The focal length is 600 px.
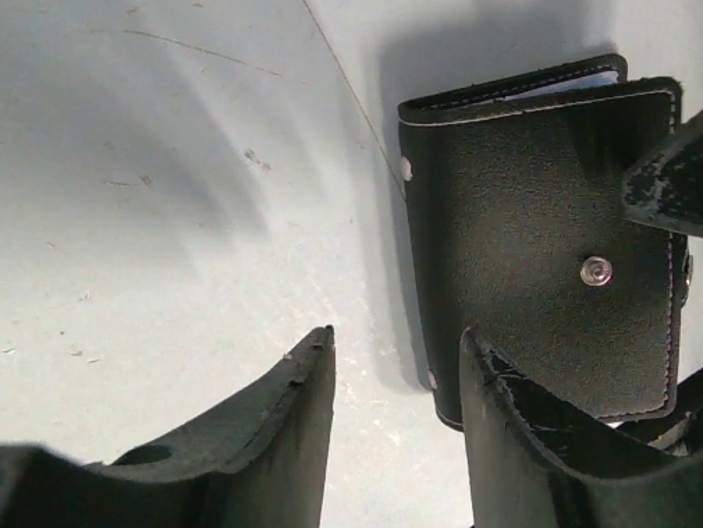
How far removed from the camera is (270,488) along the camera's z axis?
3.08 inches

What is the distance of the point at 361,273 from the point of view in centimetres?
17.8

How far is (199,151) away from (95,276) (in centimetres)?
4.1

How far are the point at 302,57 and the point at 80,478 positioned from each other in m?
0.12

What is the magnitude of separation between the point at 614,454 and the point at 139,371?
13.4cm

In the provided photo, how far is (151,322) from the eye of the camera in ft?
0.54

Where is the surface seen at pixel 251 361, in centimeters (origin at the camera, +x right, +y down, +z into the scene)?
(-2.9, 2.9, 17.9)

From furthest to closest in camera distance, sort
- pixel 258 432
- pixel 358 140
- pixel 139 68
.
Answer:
pixel 358 140 > pixel 139 68 > pixel 258 432

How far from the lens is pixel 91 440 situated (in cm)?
17.4

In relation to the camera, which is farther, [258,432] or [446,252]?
[446,252]

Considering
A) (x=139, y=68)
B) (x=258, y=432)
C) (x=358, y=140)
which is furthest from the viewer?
(x=358, y=140)

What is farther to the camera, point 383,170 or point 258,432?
point 383,170

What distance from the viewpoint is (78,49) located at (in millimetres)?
131

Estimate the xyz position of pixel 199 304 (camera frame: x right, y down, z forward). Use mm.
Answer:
(-41, 11, 166)

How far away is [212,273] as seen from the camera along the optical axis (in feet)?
0.54

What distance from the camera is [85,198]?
0.14 meters

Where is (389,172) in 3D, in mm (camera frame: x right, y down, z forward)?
(11, -25, 166)

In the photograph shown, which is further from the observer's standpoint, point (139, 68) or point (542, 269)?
point (542, 269)

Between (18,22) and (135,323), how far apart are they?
75 mm

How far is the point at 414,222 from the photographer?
16.8cm

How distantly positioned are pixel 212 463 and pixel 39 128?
0.10m

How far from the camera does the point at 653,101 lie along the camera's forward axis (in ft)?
0.49

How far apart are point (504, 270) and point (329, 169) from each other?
0.187ft
